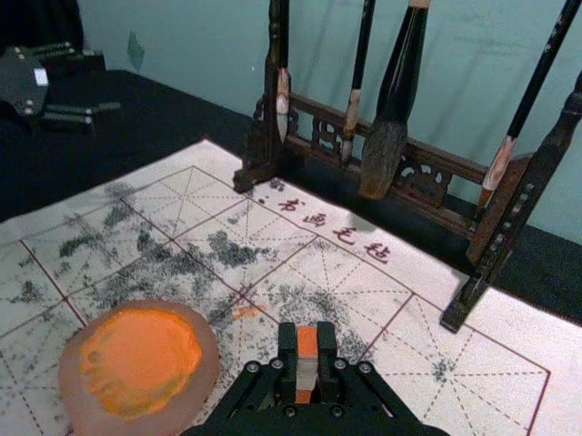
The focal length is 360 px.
Roughly how far is the spot at (x=137, y=313) from the spot at (x=459, y=361) in the actual scene?

22.7 centimeters

Is distance camera to the spot at (x=459, y=361) smaller than 10 centimeters? (yes/no)

no

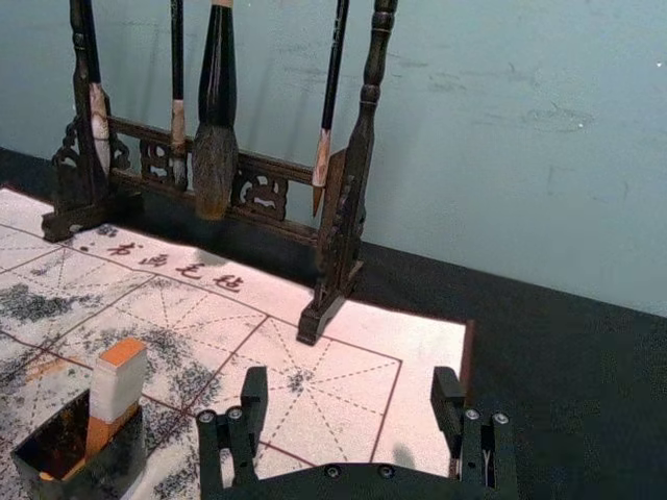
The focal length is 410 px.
Roughly how far is the spot at (x=232, y=366) from the spot at (x=499, y=166) in the actual scene?

28.5 centimeters

Is distance camera to the spot at (x=357, y=130) smaller than 10 centimeters? (yes/no)

no

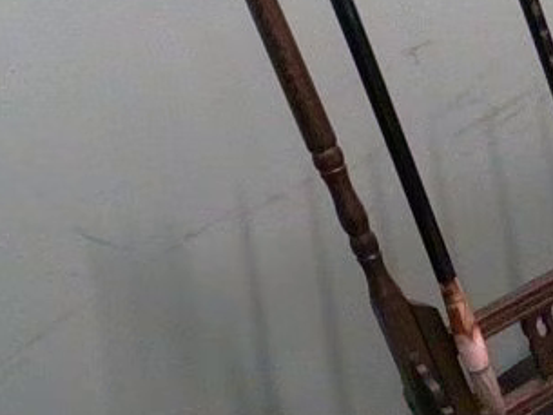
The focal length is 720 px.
Roughly how far is the spot at (x=448, y=345) from the spot at (x=419, y=285) in the actual scene?

13.5 centimeters

Is distance camera to the spot at (x=140, y=28) smaller than 20 centimeters? (yes/no)

no

